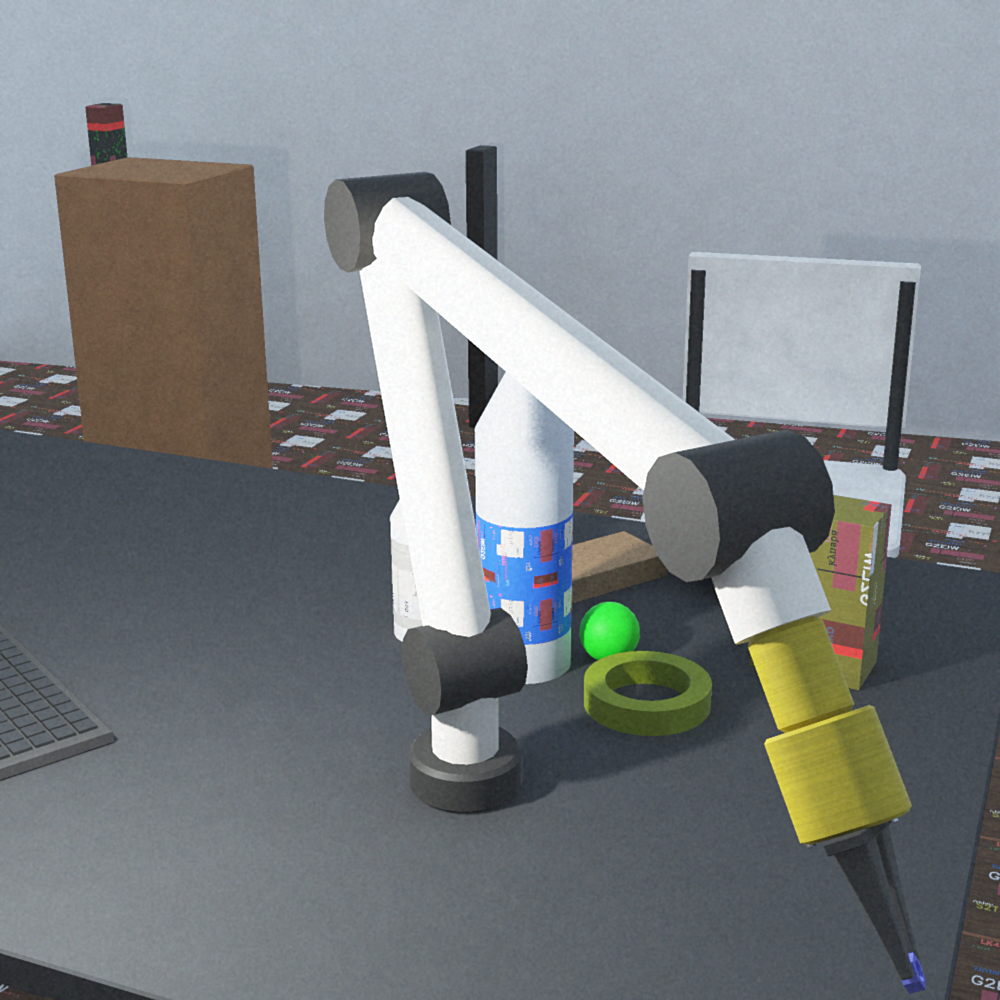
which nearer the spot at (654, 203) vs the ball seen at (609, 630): ball seen at (609, 630)
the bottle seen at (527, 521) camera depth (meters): 1.3
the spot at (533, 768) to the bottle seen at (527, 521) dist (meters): 0.2
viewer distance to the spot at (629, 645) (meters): 1.4
